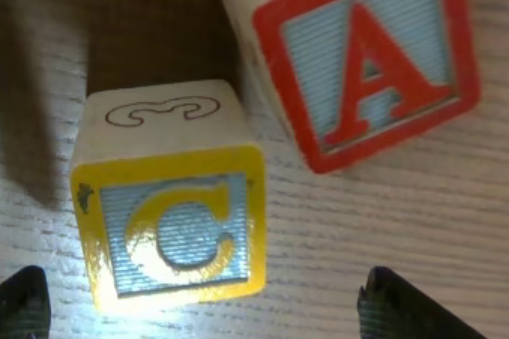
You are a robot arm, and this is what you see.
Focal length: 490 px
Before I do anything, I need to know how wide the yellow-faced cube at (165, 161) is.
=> 2.9cm.
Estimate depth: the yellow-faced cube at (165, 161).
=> 7.3cm.
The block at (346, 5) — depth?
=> 6.6cm.
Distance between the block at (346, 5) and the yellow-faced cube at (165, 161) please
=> 3.4cm.
